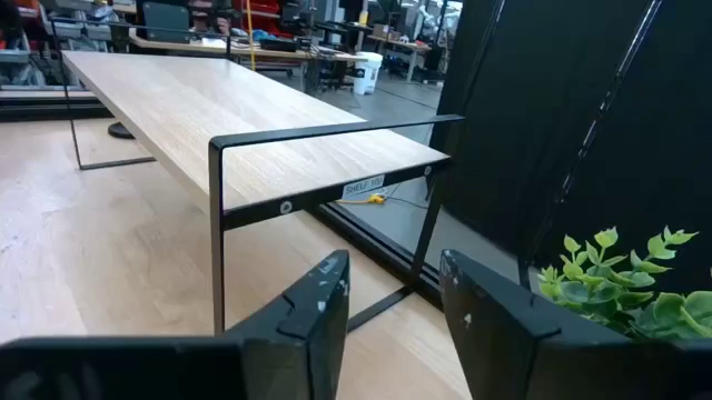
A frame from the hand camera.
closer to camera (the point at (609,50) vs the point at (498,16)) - The point at (609,50)
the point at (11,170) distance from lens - 0.4 m
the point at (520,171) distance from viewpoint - 1.9 m
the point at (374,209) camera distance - 2.3 m
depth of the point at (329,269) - 0.1 m
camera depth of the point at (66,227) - 0.4 m
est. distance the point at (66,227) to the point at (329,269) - 0.4 m
